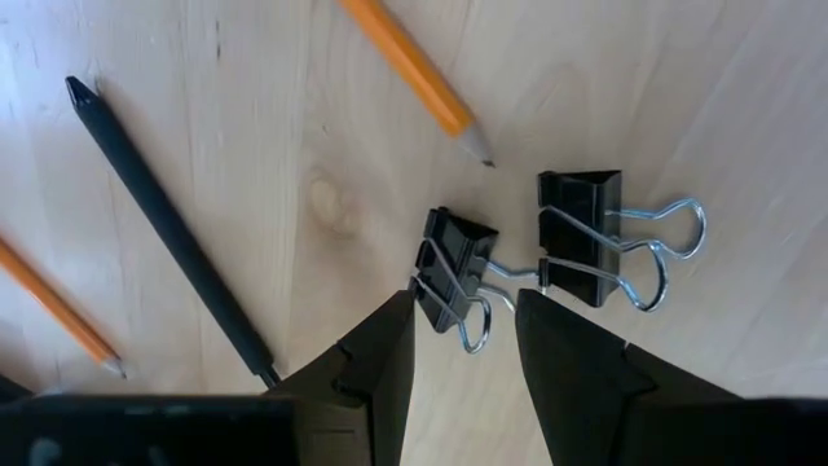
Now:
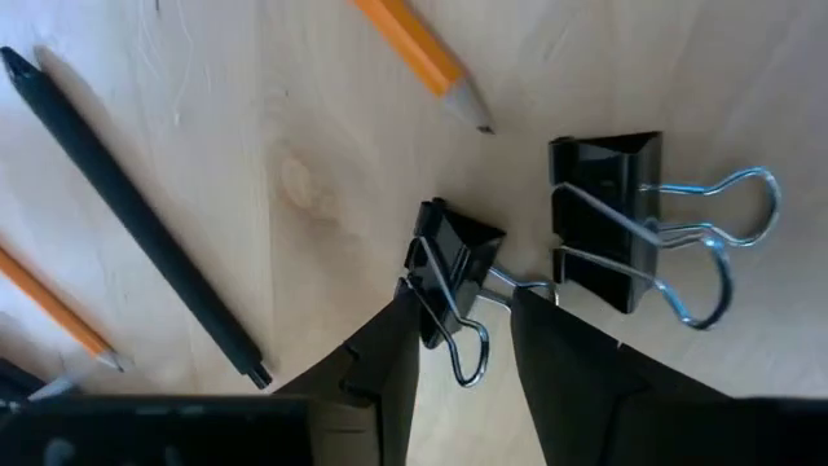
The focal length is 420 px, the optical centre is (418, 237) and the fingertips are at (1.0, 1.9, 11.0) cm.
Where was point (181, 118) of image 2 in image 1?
[225, 142]
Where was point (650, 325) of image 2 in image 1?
[616, 316]
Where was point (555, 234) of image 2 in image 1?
[541, 247]
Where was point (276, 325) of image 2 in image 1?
[290, 328]
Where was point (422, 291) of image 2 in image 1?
[431, 285]
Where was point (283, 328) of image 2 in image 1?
[297, 331]
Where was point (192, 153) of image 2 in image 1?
[230, 172]
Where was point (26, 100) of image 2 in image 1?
[83, 121]
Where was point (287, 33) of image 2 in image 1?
[330, 80]
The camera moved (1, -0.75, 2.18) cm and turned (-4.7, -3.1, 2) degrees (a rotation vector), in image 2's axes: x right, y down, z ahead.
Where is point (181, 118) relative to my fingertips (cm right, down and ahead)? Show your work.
Same point in image 1: (225, 142)
Lens distortion: small
Without the rotation = (225, 142) rotated by (4.7, 3.1, -2) degrees = (244, 114)
Shift in x = 244 - 181 = 63 px
Pixels from centre = 244 - 418 = -174 px
Depth = (focal length · move right - pixels from centre · move ahead) / shift = (420 · 1 - (-174) · 2.18) / 63 = (420 - (-379.32)) / 63 = 799.32 / 63 = 12.7 cm
Right of the camera = (x - centre x) · depth / focal length = (181 - 418) · 12.7 / 420 = -7.2 cm
Down from the camera = (y - centre y) · depth / focal length = (118 - 237) · 12.7 / 420 = -3.6 cm
From the fingertips = (right, down, depth) - fingertips = (-7.2, -3.6, 12.7) - (1.0, 1.9, 11.0) = (-8.2, -5.5, 1.7) cm
Between the fingers? no
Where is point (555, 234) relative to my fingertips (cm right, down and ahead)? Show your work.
Same point in image 1: (541, 247)
Lens distortion: small
Without the rotation = (541, 247) rotated by (4.7, 3.1, -2) degrees = (566, 208)
Shift in y = 208 - 234 = -26 px
Pixels from centre = 208 - 237 = -29 px
Depth = (focal length · move down - pixels from centre · move ahead) / shift = (420 · (-0.75) - (-29) · 2.18) / (-26) = (-315 - (-63.22)) / (-26) = -251.78 / (-26) = 9.7 cm
Right of the camera = (x - centre x) · depth / focal length = (555 - 418) · 9.7 / 420 = 3.2 cm
Down from the camera = (y - centre y) · depth / focal length = (234 - 237) · 9.7 / 420 = -0.1 cm
From the fingertips = (right, down, depth) - fingertips = (3.2, -0.1, 9.7) - (1.0, 1.9, 11.0) = (2.2, -2.0, -1.3) cm
Between the fingers? no
